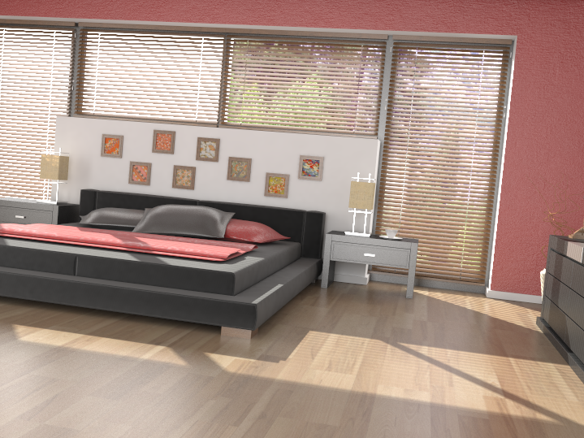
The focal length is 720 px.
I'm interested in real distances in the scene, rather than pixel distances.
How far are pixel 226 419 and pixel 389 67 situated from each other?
4345 millimetres

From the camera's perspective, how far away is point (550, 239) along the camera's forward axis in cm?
481

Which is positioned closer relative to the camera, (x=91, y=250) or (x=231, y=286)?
(x=231, y=286)

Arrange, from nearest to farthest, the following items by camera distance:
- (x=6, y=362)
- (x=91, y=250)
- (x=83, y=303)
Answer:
(x=6, y=362), (x=83, y=303), (x=91, y=250)

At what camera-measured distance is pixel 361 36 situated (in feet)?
20.2

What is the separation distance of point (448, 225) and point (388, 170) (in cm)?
69

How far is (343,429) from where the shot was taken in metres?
2.49

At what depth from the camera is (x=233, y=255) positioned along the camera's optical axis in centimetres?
437

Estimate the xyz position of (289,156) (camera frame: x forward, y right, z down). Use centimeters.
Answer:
(606, -2, -53)

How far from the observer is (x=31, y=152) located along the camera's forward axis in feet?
22.4

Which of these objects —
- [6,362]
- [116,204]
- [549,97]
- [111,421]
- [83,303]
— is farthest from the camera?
[116,204]

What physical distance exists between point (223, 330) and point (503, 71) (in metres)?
3.61

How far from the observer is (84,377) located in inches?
109

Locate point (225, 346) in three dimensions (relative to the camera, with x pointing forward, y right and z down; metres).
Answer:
(3.48, -0.32, 0.62)

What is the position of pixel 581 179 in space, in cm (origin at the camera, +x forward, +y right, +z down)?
(575, 226, -31)

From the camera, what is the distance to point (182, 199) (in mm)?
6060

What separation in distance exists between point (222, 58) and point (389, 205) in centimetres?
198

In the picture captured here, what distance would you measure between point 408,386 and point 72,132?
14.4 feet

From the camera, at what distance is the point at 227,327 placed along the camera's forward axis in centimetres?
368

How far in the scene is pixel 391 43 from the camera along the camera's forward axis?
618 centimetres

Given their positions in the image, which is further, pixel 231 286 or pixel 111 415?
pixel 231 286

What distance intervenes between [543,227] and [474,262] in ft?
2.06

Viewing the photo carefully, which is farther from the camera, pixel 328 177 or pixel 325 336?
pixel 328 177
